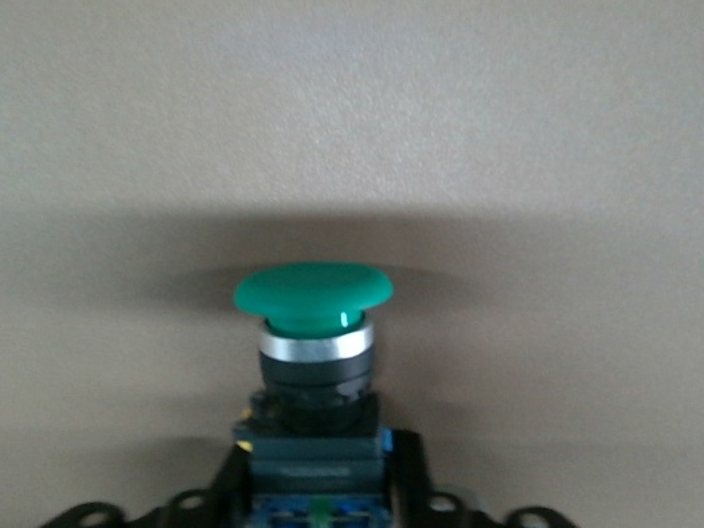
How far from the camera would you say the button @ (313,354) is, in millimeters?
126mm
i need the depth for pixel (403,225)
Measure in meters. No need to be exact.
0.15m
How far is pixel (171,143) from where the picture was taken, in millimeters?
146mm
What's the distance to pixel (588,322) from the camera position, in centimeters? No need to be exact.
15cm
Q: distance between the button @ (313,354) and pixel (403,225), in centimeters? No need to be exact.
5cm
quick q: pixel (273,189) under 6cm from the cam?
No
